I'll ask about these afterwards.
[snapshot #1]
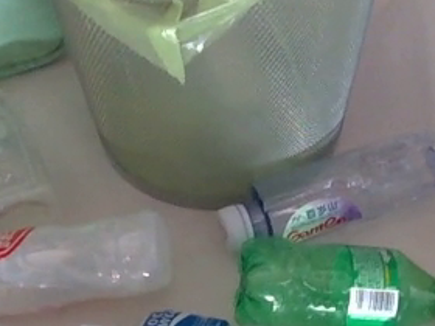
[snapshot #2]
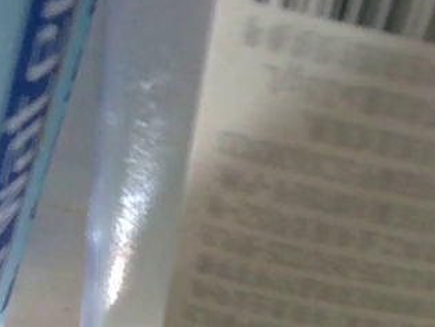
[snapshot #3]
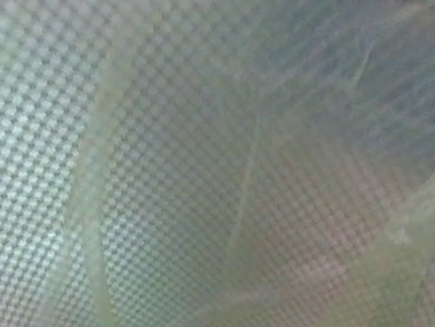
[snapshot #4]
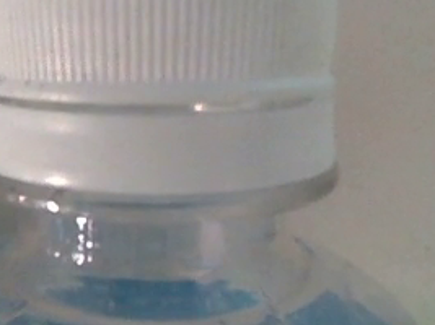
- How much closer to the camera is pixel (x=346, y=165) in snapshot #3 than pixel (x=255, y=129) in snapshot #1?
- 26.6 cm.
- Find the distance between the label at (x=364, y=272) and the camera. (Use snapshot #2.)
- 5.5 cm.
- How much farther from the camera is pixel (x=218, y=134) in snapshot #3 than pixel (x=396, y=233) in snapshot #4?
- 3.0 cm.
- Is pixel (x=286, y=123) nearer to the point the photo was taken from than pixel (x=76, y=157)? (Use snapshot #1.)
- Yes.
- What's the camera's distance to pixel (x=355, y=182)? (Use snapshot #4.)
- 11.4 cm.
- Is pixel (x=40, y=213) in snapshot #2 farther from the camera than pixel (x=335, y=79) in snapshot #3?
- No.
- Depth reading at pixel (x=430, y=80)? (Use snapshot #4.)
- 11.6 cm.
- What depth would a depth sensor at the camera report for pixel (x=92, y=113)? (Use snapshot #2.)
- 10.6 cm.
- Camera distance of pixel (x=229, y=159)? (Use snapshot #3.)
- 15.7 cm.
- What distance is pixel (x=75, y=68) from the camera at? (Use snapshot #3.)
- 13.4 cm.
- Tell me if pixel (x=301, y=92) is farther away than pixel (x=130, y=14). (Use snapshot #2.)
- No.
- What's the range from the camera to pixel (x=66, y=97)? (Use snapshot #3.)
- 13.8 cm.
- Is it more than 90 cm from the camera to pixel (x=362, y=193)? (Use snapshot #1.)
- No.
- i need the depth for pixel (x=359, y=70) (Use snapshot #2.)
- 5.0 cm.
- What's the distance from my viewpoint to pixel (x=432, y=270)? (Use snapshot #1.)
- 43.6 cm.
